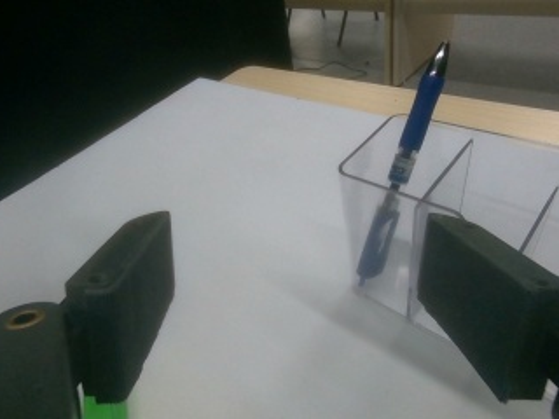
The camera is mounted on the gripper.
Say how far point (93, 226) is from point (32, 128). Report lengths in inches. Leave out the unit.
28.3
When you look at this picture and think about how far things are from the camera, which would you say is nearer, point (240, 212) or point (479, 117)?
point (240, 212)
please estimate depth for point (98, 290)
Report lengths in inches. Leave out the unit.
2.4
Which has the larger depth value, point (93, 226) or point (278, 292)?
point (93, 226)
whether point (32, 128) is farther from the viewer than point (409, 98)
Yes
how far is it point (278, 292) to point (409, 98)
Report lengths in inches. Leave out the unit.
12.5
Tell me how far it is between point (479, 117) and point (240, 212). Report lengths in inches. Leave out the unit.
10.8
